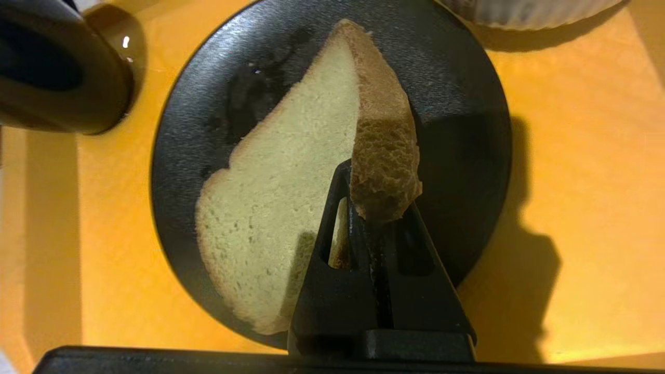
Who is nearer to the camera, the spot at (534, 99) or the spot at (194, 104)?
spot at (534, 99)
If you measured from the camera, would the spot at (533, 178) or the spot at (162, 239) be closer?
spot at (533, 178)
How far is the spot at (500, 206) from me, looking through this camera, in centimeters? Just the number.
14.9
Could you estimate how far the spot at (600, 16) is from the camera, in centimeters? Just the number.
16.4
